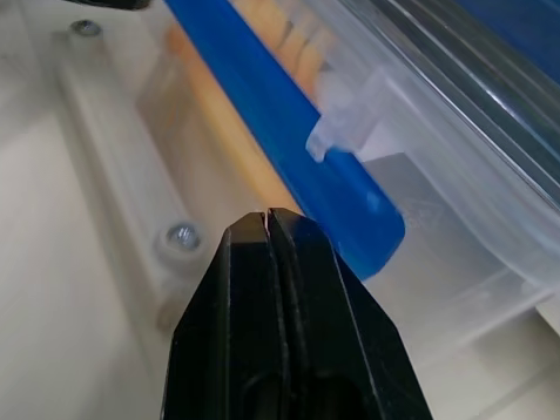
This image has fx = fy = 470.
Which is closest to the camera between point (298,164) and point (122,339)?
point (298,164)
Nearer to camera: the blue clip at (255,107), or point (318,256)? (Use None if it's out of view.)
point (318,256)
